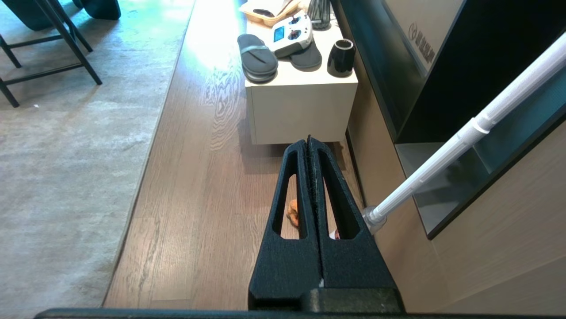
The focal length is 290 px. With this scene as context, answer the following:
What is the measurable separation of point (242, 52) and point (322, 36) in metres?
0.34

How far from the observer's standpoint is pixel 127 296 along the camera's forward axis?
92.0cm

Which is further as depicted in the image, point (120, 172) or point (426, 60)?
point (120, 172)

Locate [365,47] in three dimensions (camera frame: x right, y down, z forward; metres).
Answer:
(0.297, -0.398, 1.021)

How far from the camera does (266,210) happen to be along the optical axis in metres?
1.15

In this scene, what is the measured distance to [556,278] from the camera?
1.338 feet

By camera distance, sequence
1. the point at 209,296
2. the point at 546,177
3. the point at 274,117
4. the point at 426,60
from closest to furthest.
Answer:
1. the point at 546,177
2. the point at 426,60
3. the point at 209,296
4. the point at 274,117

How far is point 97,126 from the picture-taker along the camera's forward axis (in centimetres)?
137.3

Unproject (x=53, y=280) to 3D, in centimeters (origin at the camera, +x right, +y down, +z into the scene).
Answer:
(-76.5, 40.9, 93.7)

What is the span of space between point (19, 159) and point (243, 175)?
1.00 metres

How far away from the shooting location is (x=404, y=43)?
74.9 centimetres

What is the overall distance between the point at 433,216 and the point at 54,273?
1.19 meters

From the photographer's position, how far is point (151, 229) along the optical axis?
1063mm

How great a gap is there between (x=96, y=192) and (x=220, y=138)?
21.95 inches

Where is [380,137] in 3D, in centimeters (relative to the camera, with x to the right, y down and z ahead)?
(31.8, -6.8, 92.6)

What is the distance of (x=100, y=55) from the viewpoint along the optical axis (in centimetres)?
173.5

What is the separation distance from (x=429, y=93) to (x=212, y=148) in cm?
92.1

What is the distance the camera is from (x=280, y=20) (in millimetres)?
1173

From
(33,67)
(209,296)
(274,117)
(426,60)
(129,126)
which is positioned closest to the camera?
(426,60)

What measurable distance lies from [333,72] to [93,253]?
1.05 meters

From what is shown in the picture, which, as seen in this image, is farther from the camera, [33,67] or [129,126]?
[33,67]

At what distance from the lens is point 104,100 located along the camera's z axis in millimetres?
1484

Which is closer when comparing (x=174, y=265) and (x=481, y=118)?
(x=481, y=118)
